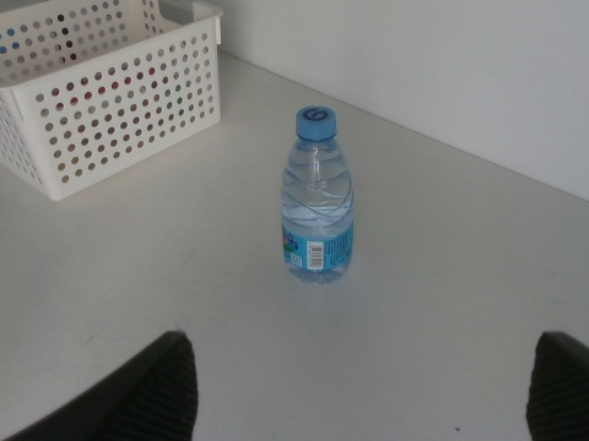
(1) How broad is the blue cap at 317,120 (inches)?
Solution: 1.2
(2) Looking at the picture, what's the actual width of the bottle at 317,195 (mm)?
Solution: 60
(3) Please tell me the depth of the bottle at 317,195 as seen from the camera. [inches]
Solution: 17.7
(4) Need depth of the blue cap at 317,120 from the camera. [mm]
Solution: 425
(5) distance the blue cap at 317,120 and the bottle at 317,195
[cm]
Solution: 6.2
